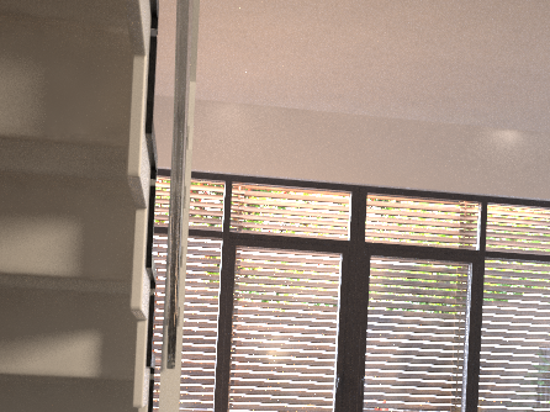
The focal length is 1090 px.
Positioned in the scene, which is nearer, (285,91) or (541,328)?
(285,91)

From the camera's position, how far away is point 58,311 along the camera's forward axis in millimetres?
2171

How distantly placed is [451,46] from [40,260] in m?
5.83

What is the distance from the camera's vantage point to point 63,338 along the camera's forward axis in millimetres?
2163

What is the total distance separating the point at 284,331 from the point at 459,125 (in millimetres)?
2396

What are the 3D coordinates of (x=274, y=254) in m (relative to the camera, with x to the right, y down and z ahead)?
(-0.01, 0.43, 9.65)

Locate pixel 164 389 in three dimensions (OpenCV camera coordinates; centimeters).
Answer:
(-28, 45, 273)

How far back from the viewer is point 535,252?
9.85 metres

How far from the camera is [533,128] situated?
30.8 feet

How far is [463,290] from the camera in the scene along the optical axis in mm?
9741

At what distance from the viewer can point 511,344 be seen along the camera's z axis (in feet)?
31.8

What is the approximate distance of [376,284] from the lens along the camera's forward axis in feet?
31.8

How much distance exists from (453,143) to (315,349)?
7.20 ft

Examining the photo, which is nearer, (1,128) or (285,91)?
(1,128)

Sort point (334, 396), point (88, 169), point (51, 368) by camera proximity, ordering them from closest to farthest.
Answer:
point (88, 169) → point (51, 368) → point (334, 396)

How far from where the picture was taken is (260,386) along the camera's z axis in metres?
9.46

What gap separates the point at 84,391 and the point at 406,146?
7504 millimetres

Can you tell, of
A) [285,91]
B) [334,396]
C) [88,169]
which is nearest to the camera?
[88,169]

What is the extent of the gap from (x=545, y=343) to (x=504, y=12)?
4009mm

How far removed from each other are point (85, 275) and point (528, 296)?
27.4ft

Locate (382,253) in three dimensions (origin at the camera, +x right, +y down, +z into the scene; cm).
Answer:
(95, 41, 965)

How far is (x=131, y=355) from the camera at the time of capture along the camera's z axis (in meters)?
2.17

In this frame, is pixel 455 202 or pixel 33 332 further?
pixel 455 202
